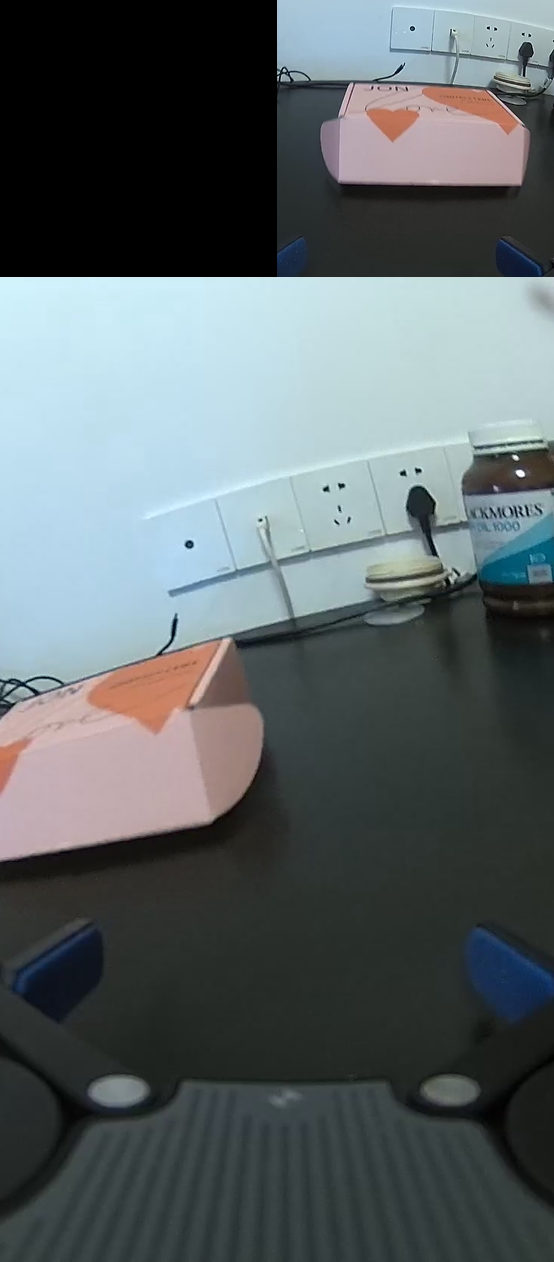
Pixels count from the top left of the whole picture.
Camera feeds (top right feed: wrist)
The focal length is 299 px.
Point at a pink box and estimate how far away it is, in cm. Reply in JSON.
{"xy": [426, 136], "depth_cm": 26.1}
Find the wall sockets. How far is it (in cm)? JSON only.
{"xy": [480, 34], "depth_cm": 57.6}
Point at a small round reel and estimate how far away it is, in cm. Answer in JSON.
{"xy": [512, 82], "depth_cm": 56.6}
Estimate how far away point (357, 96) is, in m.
0.306
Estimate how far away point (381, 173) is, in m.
0.260
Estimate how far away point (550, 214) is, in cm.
24.6
